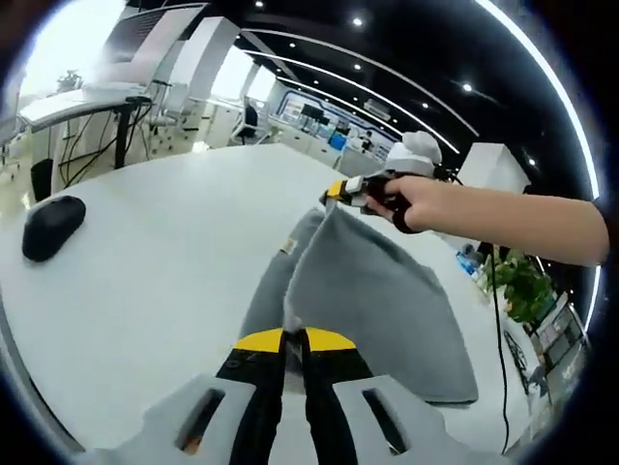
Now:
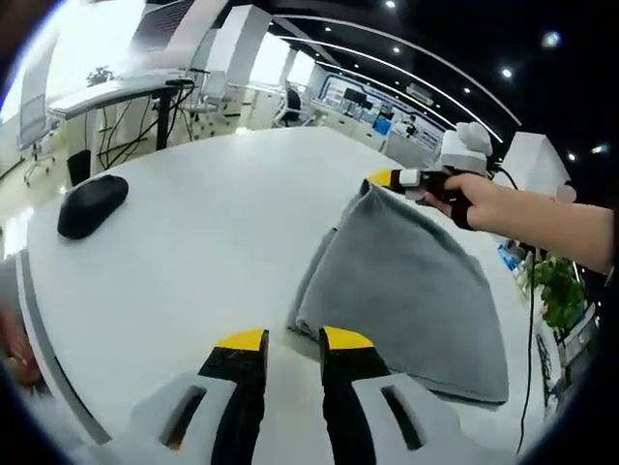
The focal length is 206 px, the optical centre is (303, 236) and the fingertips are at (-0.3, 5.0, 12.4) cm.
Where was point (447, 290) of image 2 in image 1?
[400, 299]
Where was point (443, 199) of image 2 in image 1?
[385, 204]
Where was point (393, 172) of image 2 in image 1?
[342, 184]
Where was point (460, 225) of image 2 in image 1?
[402, 229]
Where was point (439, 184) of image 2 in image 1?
[380, 188]
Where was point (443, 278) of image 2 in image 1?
[395, 289]
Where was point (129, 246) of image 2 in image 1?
[90, 268]
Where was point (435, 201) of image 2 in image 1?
[378, 206]
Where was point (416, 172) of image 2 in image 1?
[359, 179]
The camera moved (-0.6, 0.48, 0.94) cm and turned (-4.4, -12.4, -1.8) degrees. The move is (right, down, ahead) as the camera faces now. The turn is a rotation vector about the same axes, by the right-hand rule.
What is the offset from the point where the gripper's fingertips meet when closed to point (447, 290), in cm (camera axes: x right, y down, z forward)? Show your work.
Same point in image 1: (400, 299)
Lens distortion: too large to triangulate
Depth ≈ 24.8 cm
Right of the camera ≈ 22.0 cm
Down from the camera ≈ 8.1 cm
From the fingertips = (right, down, depth) - fingertips = (22.0, 8.1, 24.8) - (-0.3, 5.0, 12.4) = (22.3, 3.1, 12.4) cm
Between the fingers? no
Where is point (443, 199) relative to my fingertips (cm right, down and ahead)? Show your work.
Same point in image 1: (385, 204)
Lens distortion: too large to triangulate
Depth ≈ 23.0 cm
Right of the camera ≈ 19.3 cm
Down from the camera ≈ -5.2 cm
From the fingertips = (right, down, depth) - fingertips = (19.3, -5.2, 23.0) - (-0.3, 5.0, 12.4) = (19.6, -10.2, 10.6) cm
Between the fingers? no
